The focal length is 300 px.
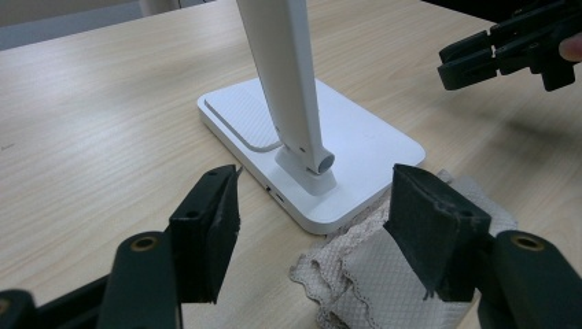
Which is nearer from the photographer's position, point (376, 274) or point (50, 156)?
point (376, 274)

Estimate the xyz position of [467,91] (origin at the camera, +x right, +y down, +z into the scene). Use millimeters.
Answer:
(193, -81, 323)

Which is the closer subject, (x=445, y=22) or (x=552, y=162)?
(x=552, y=162)

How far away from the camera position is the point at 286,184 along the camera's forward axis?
0.20 m

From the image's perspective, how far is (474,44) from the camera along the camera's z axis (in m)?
0.25

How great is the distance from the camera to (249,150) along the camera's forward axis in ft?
0.73

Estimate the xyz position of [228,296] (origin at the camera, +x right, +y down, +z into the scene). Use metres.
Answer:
(-0.034, 0.073, 0.165)

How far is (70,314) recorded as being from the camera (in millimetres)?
61

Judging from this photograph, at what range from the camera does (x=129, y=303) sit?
0.169 feet

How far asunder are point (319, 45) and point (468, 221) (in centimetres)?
36.6

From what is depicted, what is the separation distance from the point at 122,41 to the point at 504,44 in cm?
42.6

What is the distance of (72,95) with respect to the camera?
298mm

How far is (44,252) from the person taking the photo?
180 millimetres

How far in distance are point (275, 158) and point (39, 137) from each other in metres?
0.21

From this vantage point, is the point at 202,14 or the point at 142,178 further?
the point at 202,14

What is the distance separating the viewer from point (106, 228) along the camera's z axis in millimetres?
193

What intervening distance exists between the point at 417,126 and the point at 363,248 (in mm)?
146

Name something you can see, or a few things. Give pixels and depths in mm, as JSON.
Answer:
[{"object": "cloth", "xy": [371, 273], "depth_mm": 176}]
